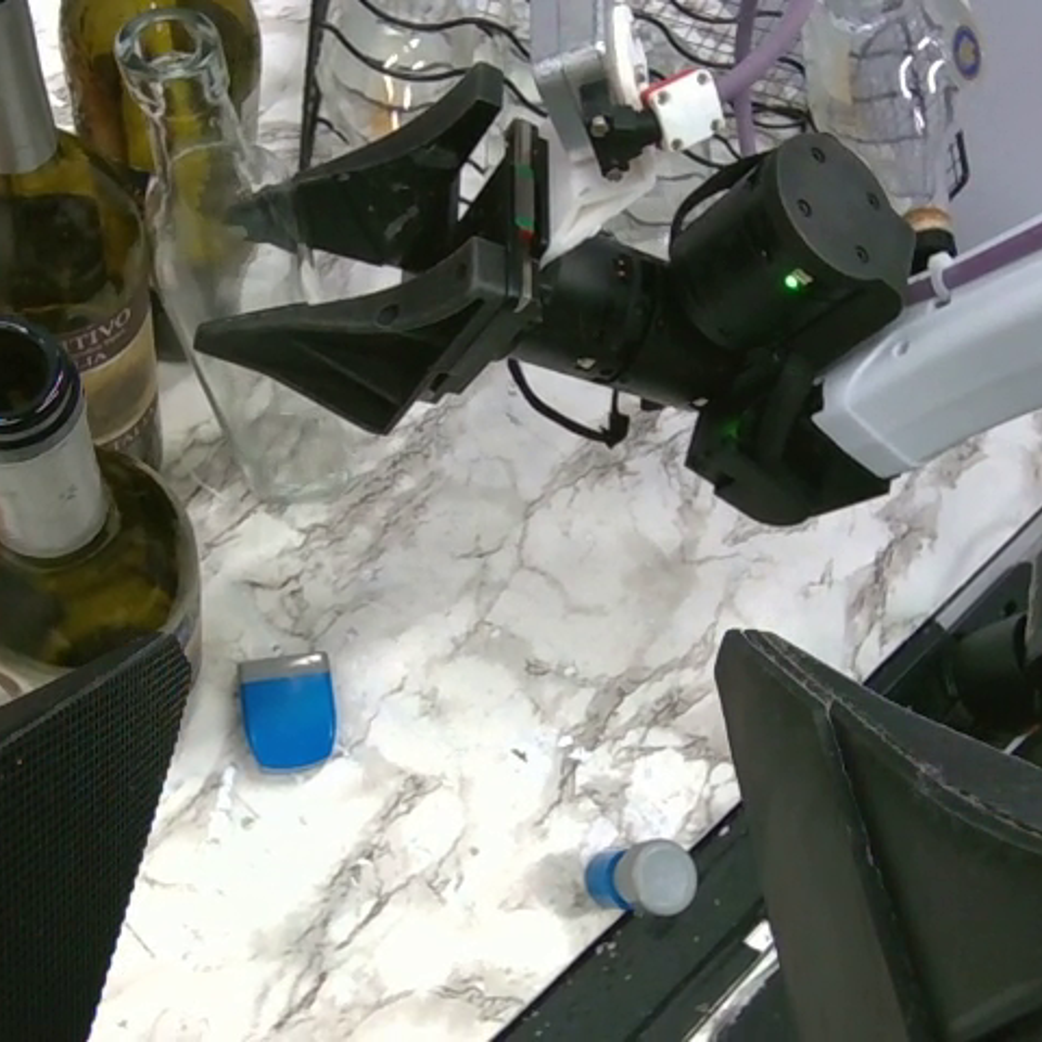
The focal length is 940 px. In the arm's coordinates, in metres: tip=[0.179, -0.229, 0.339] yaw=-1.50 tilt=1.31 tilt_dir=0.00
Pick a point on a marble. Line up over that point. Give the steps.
Marble: pixel (517, 587)
Spot straight below the gripper: (282, 852)
Error right in the image ≈ 0.114 m
Error up in the image ≈ 0.141 m
Image right, in the arm's axes = (cos(yaw), sin(yaw)) = (cos(-1.50), sin(-1.50)) = (0.071, -0.997)
Image up, in the arm's axes = (-sin(yaw), cos(yaw)) = (0.997, 0.071)
Move = error right × image right + error up × image up = 0.114 × (0.071, -0.997) + 0.141 × (0.997, 0.071) = (0.149, -0.104) m
New position = tip + move = (0.179, -0.229) + (0.149, -0.104) = (0.328, -0.333) m
Length of the move = √(0.149² + (-0.104)²) = 0.182 m
Lined up before moving (within 0.02 m)? 0.182 ≥ 0.02, so no
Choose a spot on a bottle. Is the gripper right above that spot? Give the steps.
Bottle: pixel (24, 222)
Spot straight below the gripper: (282, 852)
Error right in the image ≈ -0.111 m
Error up in the image ≈ 0.163 m
Image right, in the arm's axes = (cos(yaw), sin(yaw)) = (cos(-1.50), sin(-1.50)) = (0.071, -0.997)
Image up, in the arm's axes = (-sin(yaw), cos(yaw)) = (0.997, 0.071)
Move = error right × image right + error up × image up = -0.111 × (0.071, -0.997) + 0.163 × (0.997, 0.071) = (0.155, 0.122) m
New position = tip + move = (0.179, -0.229) + (0.155, 0.122) = (0.334, -0.107) m
Length of the move = √(0.155² + 0.122²) = 0.197 m
Lined up (within 0.02 m)? 0.197 ≥ 0.02, so no
